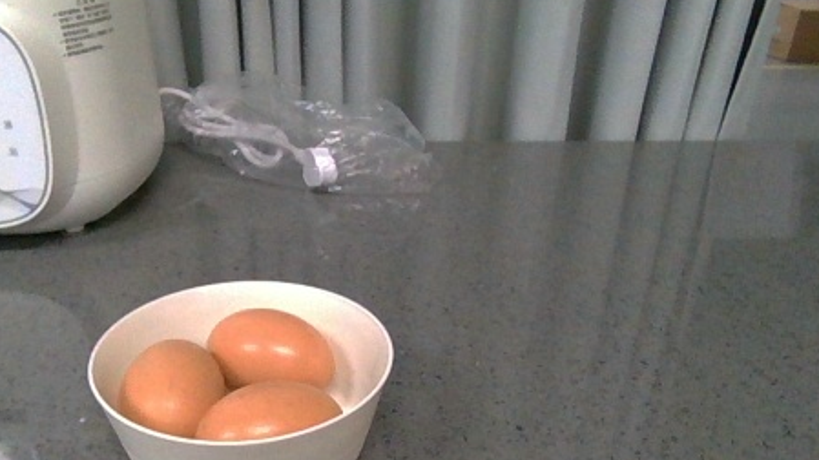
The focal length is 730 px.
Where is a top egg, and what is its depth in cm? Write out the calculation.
Position in the image: (254, 344)
Endpoints: (208, 348), (331, 348)
Size in pixels = 331 - 208 = 123 px
Physical size: about 5.2 cm
Depth = focal length * physical size / size in pixels = 730 * 5.2 / 123 = 30.9 cm
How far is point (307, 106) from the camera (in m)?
0.58
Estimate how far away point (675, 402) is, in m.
0.33
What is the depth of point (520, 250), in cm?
48.1
